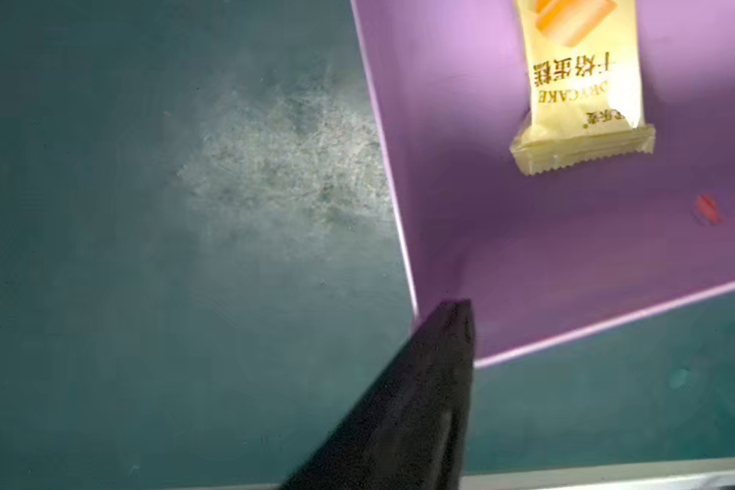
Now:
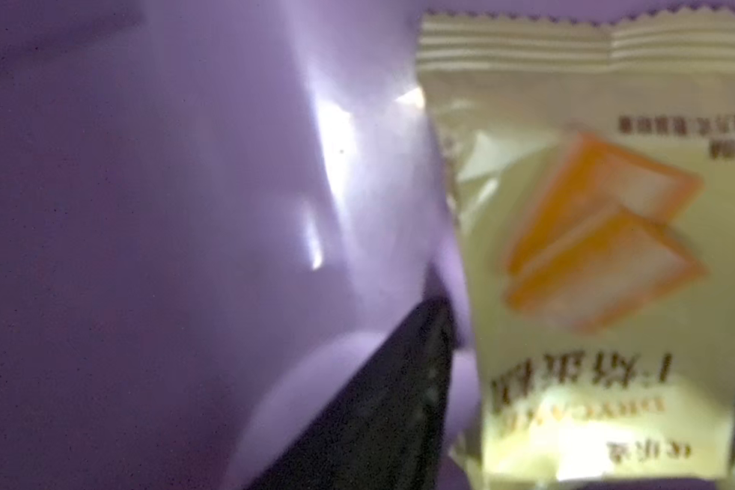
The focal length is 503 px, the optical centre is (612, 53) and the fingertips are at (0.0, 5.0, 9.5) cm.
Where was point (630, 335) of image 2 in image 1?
[590, 44]
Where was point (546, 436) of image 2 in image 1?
[557, 109]
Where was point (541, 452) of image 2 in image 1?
[556, 120]
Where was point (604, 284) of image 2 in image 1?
[576, 17]
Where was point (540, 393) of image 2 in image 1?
[554, 83]
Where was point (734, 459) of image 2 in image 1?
[647, 126]
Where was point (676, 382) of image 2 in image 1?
[613, 69]
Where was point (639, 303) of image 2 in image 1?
[592, 25]
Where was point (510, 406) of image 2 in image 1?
[541, 88]
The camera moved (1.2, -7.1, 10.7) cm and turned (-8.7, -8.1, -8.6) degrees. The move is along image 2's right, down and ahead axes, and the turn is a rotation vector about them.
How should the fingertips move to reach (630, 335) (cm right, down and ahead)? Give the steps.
In image 1: (590, 44)
Lens distortion: small
With the camera's turn undone = (590, 44) rotated by (8.7, 8.1, 8.6) degrees = (669, -31)
Disparity in y = -31 - 335 = -366 px
Pixels from centre = -31 - 53 = -84 px
Depth = (focal length · move down - pixels from centre · move ahead) / disparity = (503 · (-7.1) - (-84) · 10.7) / (-366) = (-3571.3 - (-898.8)) / (-366) = -2672.5 / (-366) = 7.3 cm
Right of the camera ≈ 0.3 cm
Down from the camera ≈ 3.8 cm
Offset = (right, down, depth) - fingertips = (0.3, 3.8, 7.3) - (0.0, 5.0, 9.5) = (0.3, -1.2, -2.2) cm
Between the fingers? no
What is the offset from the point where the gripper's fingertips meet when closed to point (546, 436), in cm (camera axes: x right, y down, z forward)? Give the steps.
In image 1: (557, 109)
Lens distortion: small
With the camera's turn undone = (557, 109) rotated by (8.7, 8.1, 8.6) degrees = (626, 29)
Disparity in y = 29 - 436 = -407 px
Pixels from centre = 29 - 53 = -24 px
Depth = (focal length · move down - pixels from centre · move ahead) / disparity = (503 · (-7.1) - (-24) · 10.7) / (-407) = (-3571.3 - (-256.8)) / (-407) = -3314.5 / (-407) = 8.1 cm
Right of the camera ≈ -1.1 cm
Down from the camera ≈ 5.8 cm
Offset = (right, down, depth) - fingertips = (-1.1, 5.8, 8.1) - (0.0, 5.0, 9.5) = (-1.1, 0.8, -1.4) cm
Between the fingers? yes
